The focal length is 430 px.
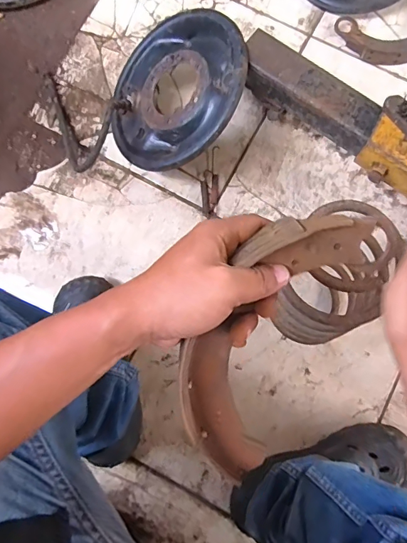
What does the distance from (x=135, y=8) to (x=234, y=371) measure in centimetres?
70.5

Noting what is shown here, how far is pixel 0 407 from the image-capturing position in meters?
0.260

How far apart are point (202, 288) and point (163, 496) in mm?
557

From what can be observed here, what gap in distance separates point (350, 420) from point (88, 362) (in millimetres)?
555

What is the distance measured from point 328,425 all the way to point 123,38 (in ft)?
2.589

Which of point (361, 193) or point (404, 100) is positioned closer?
point (404, 100)

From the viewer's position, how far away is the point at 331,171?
2.424ft

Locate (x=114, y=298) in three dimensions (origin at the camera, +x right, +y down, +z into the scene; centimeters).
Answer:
(-5.6, 1.6, 28.1)

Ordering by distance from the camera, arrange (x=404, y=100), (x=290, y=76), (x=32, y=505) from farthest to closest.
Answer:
(x=290, y=76) > (x=404, y=100) > (x=32, y=505)

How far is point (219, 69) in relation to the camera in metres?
0.629

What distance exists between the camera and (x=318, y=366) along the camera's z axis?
712 millimetres

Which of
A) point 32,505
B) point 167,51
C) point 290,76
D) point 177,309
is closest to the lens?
point 177,309

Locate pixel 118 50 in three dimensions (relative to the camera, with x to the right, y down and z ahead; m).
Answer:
(-0.163, -0.426, 0.792)

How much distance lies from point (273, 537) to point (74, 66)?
82.1cm

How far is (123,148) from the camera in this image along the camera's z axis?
0.718 m

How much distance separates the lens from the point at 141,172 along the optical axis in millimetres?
773

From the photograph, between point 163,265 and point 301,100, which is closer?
point 163,265

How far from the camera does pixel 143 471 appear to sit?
0.717 m

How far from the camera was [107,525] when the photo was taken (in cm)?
38.6

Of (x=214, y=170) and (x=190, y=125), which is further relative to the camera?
(x=214, y=170)

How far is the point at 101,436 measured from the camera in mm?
597

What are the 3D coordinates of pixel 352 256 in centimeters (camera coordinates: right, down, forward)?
(11.1, -1.2, 31.0)

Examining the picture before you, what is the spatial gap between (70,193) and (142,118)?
188 millimetres
